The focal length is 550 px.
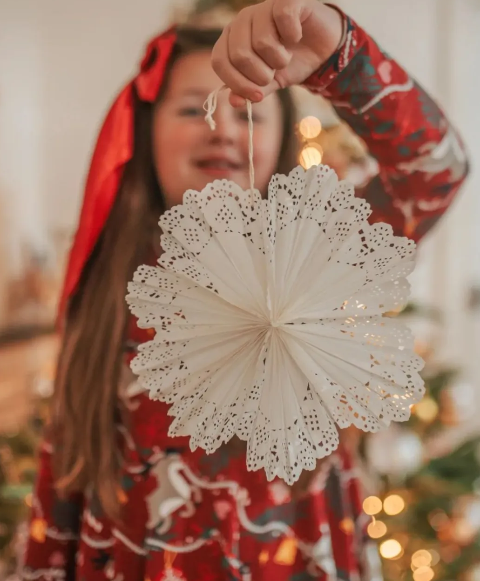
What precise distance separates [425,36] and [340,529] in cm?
154

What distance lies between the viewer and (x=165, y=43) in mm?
552

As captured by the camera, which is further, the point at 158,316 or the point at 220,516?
the point at 220,516

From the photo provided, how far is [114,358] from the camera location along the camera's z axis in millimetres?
600

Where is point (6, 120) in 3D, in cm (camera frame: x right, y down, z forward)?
(-60, -44, 142)

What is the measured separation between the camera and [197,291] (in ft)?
1.20

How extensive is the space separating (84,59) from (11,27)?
7.9 inches

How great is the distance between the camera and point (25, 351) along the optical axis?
1471mm

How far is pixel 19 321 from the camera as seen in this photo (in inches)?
56.9

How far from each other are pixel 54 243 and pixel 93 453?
103 cm

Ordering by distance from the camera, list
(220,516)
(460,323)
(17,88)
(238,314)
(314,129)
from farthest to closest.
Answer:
(460,323) → (17,88) → (314,129) → (220,516) → (238,314)

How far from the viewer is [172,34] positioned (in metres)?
0.57

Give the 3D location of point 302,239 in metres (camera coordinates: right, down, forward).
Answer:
(0.04, -0.03, 0.36)

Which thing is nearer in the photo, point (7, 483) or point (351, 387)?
point (351, 387)

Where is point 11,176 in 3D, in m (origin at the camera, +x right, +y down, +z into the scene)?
(-0.60, -0.30, 1.45)

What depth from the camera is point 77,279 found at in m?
0.61

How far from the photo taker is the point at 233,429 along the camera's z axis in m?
0.36

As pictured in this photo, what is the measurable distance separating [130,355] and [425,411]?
2.22ft

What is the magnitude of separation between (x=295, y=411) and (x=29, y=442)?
847mm

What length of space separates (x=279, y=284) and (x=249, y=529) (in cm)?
33

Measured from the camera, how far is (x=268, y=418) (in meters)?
0.36

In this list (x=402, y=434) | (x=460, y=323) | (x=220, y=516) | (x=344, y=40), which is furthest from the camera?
(x=460, y=323)

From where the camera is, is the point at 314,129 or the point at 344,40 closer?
the point at 344,40
